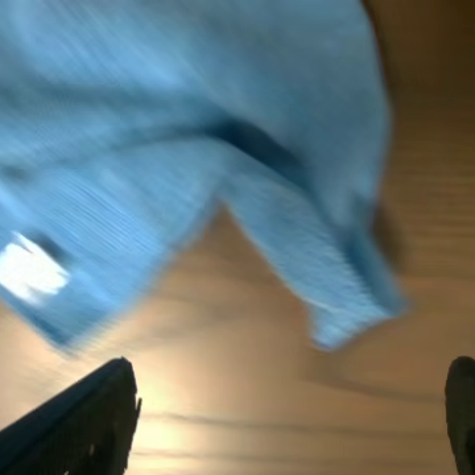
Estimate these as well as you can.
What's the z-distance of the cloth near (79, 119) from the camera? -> Approx. 17 cm.
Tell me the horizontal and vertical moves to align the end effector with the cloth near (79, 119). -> 8 cm left and 4 cm up.
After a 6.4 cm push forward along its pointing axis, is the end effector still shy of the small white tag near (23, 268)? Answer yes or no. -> Yes.
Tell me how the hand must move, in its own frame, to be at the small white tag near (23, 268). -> 12 cm left, 3 cm down and 10 cm forward.
